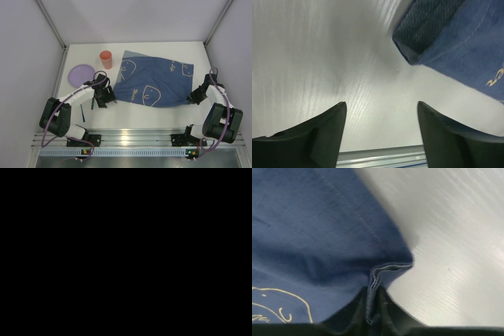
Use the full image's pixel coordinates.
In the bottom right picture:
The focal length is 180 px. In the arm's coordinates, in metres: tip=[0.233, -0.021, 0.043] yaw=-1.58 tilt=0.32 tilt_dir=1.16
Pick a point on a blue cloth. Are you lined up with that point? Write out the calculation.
Blue cloth: pixel (299, 221)
Spot straight below the gripper: (375, 281)
Gap right in the image: about -0.071 m
Gap up in the image: about 0.038 m
Image right, in the arm's axes = (cos(yaw), sin(yaw)) = (cos(-1.58), sin(-1.58)) = (-0.009, -1.000)
Image up, in the arm's axes = (-sin(yaw), cos(yaw)) = (1.000, -0.009)
Move = gap right * image right + gap up * image up = -0.071 * (-0.009, -1.000) + 0.038 * (1.000, -0.009) = (0.039, 0.071) m
Goal = tip + move = (0.233, -0.021) + (0.039, 0.071) = (0.272, 0.050) m
Length of the move = sqrt(0.039^2 + 0.071^2) = 0.081 m
Lined up (within 0.02 m)? 0.081 >= 0.02, so no
